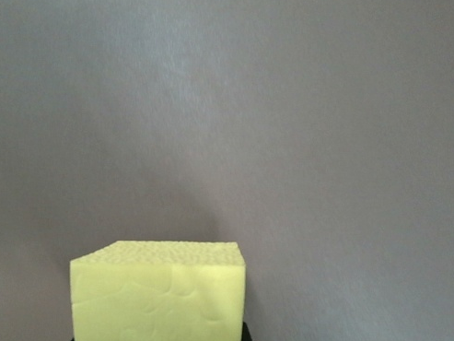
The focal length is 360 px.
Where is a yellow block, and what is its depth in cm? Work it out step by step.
Location: (157, 305)
Opposite edges: (75, 336), (240, 336)
Apparent size = 240 − 75 = 165 px
True size ≈ 5.8 cm
Depth = focal length × true size ÷ apparent size = 360 × 5.8 ÷ 165 = 12.7 cm
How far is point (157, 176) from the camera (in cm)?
19.6
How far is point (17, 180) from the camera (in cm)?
20.4
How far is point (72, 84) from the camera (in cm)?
19.8
